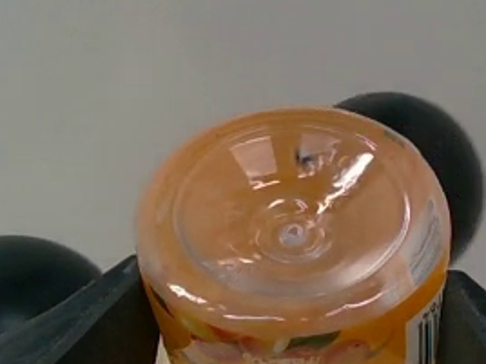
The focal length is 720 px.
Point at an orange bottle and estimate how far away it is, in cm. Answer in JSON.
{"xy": [296, 227], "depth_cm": 12.5}
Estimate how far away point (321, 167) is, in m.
0.133
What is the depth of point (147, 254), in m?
0.124
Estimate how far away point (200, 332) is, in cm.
11.7
